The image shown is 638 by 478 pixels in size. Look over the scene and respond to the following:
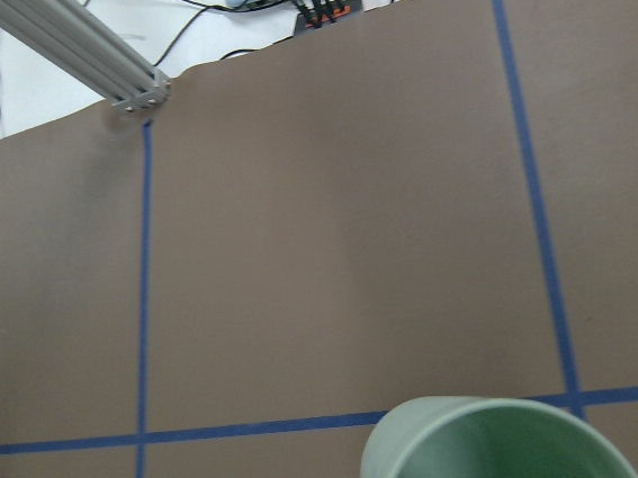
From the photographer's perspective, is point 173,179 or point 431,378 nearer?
point 431,378

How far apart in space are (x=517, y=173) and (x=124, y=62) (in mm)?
409

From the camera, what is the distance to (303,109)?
0.54m

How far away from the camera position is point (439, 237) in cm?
45.8

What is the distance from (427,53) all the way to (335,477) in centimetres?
40.1

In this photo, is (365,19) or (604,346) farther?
(365,19)

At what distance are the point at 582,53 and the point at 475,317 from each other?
0.25 m

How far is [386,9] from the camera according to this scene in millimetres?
537

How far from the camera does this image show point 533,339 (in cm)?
41.0

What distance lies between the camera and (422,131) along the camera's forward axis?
489 millimetres

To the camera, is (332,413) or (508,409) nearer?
(508,409)

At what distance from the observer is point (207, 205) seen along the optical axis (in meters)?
0.56

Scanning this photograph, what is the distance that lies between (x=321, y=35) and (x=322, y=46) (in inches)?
0.58

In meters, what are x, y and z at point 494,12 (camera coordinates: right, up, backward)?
(0.167, 0.216, -0.491)

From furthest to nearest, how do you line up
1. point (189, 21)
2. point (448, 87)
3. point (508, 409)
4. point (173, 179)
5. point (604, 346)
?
point (189, 21)
point (173, 179)
point (448, 87)
point (604, 346)
point (508, 409)

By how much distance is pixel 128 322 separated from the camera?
55.8 centimetres

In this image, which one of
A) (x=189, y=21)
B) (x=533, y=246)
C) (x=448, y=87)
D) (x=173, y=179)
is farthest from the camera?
(x=189, y=21)

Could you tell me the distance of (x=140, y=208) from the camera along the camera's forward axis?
591mm

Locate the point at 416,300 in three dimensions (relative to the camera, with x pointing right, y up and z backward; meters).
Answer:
(0.085, -0.054, -0.452)

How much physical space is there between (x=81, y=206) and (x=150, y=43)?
31.8cm

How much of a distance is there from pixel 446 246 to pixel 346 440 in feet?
0.62

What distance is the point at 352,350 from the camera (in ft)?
1.51

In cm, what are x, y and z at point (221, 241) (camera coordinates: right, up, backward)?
(-10.2, -0.2, -54.1)
